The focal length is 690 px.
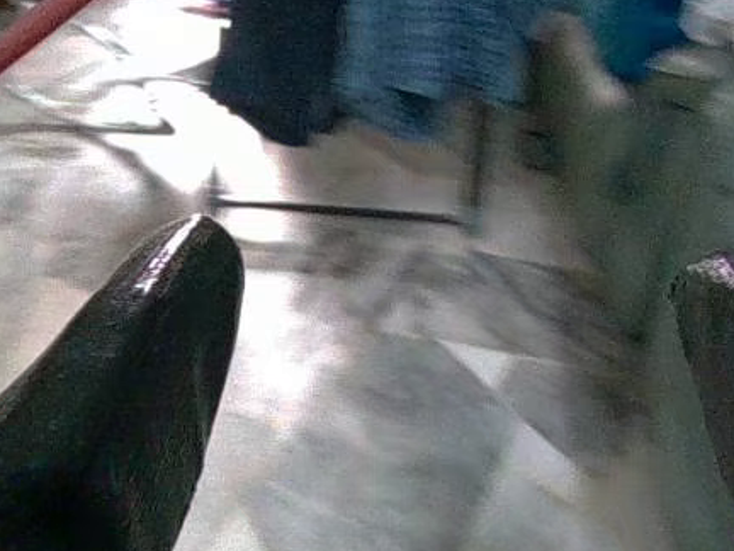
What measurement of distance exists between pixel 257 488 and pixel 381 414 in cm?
22.0

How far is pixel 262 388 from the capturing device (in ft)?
3.653

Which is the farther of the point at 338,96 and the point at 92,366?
the point at 338,96

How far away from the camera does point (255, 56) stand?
861 mm

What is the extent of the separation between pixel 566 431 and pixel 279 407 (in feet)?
1.466

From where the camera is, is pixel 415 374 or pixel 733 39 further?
pixel 415 374

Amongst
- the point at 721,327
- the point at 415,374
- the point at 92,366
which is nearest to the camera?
the point at 92,366

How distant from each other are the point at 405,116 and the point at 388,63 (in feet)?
0.260

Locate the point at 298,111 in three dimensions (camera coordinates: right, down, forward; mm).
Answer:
(-89, -213, 900)

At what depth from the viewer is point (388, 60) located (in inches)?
34.31

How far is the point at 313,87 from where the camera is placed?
899 mm

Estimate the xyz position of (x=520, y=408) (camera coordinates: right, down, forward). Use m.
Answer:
(0.246, 0.213, 1.100)

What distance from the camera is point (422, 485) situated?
98.2 centimetres

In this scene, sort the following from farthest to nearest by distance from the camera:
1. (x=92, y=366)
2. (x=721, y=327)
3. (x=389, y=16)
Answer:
(x=389, y=16)
(x=721, y=327)
(x=92, y=366)

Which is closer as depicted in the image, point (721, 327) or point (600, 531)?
point (721, 327)

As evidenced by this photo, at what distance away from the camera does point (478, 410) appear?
1094mm

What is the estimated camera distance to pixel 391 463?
1009 millimetres

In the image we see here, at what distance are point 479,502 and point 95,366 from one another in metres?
0.964

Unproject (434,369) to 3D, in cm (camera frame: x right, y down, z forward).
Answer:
(11.4, 15.8, 116.3)

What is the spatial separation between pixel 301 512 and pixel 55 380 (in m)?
0.933

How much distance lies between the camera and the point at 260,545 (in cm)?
90.7

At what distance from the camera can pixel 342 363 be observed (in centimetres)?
116.6
